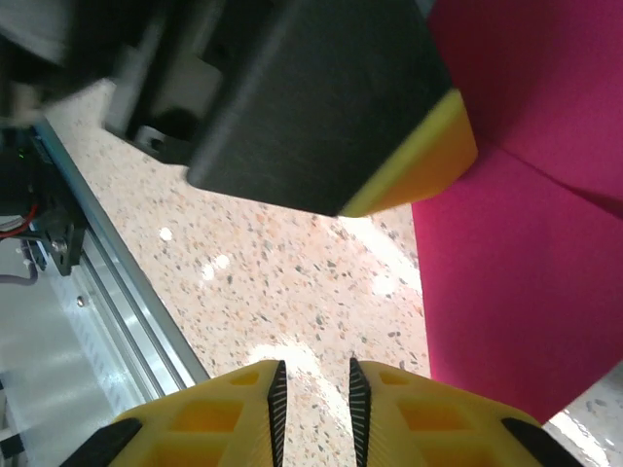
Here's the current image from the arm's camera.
[INFO] estimated 3D distance, the point at (485,258) to the aluminium rail at (97,281): 30 centimetres.
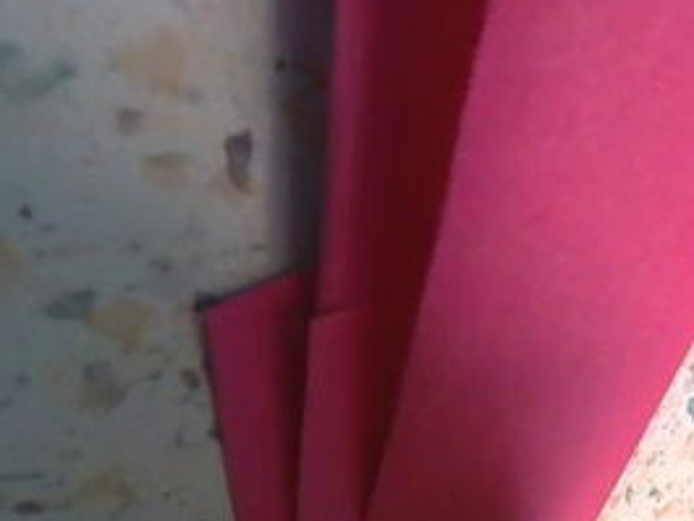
[INFO] estimated 3D distance, the point at (540,250) to the paper plane at (598,129): 1 centimetre.
